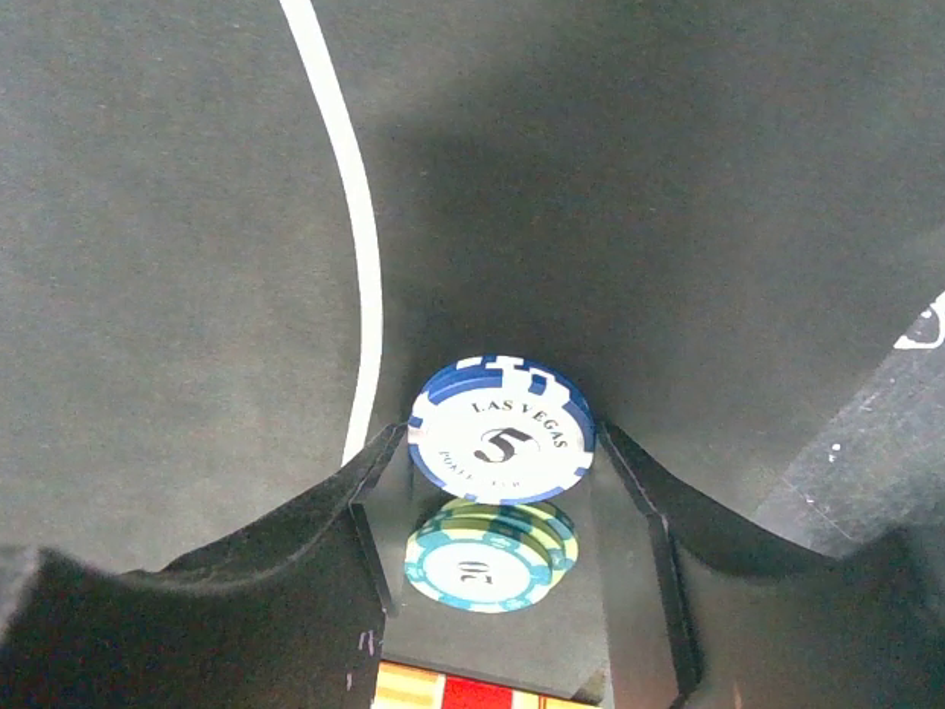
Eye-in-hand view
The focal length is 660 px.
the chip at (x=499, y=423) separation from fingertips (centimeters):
1.2
